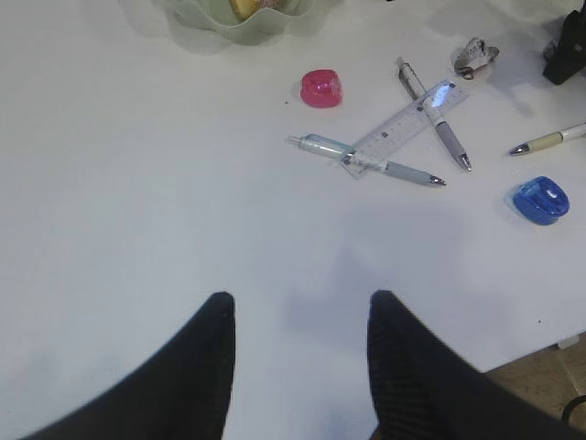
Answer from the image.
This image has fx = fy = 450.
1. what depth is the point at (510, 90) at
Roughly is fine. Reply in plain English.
Maybe 0.48 metres.
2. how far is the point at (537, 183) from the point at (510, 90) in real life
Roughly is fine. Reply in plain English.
0.13 metres
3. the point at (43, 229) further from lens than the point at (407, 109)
No.
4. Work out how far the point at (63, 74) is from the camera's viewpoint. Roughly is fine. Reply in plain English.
It's 0.46 metres away.
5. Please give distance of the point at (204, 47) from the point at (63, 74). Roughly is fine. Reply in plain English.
Around 0.14 metres.
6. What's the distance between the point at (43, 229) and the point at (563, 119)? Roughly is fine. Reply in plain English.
0.50 metres or so.
